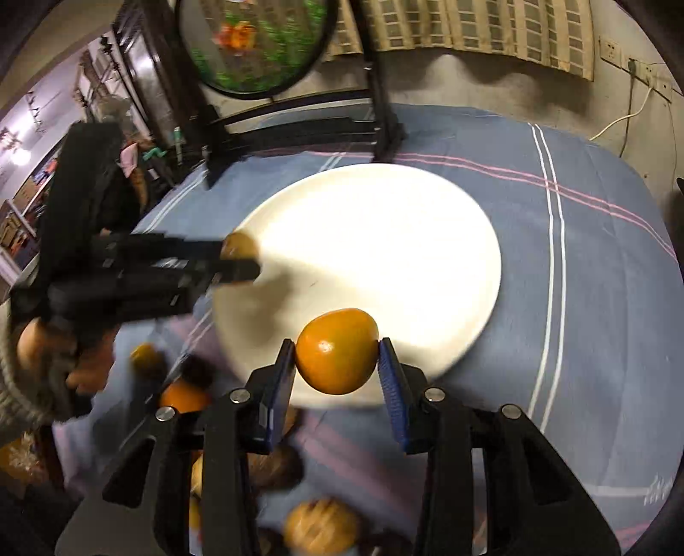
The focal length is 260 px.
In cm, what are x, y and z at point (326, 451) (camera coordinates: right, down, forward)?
(-0.8, 11.8, 15.2)

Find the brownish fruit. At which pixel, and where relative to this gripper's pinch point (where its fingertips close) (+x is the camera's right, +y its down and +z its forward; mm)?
(240, 244), offset (-73, -62, 51)

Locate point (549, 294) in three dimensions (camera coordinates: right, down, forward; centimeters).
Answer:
(16.8, 1.2, 15.9)

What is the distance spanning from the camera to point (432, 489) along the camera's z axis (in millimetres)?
41

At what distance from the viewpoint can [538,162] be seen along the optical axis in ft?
0.781

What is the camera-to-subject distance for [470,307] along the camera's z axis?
0.168 metres

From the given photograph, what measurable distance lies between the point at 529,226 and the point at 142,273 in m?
0.297

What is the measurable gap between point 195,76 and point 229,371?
476 mm

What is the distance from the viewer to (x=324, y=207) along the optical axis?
28.4cm

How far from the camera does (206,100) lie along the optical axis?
1192 millimetres

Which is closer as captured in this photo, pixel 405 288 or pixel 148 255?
pixel 148 255

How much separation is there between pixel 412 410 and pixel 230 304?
195 millimetres

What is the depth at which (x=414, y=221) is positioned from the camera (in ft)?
0.788

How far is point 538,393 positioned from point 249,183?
17.56 inches

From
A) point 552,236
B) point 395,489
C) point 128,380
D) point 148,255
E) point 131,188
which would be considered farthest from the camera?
point 131,188

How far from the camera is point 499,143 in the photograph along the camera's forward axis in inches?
11.00

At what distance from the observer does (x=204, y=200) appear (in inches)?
15.95

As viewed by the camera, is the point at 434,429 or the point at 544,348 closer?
the point at 434,429
